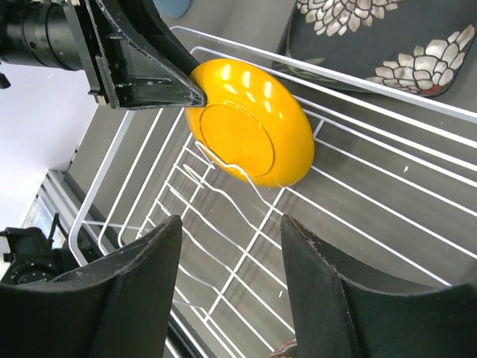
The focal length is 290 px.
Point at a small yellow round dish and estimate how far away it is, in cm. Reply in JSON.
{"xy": [252, 123], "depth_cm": 26.2}
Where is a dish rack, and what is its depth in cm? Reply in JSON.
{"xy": [386, 193], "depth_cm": 28.6}
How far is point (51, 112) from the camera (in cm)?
65.1
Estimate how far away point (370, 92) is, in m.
0.312
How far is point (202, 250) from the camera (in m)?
0.400
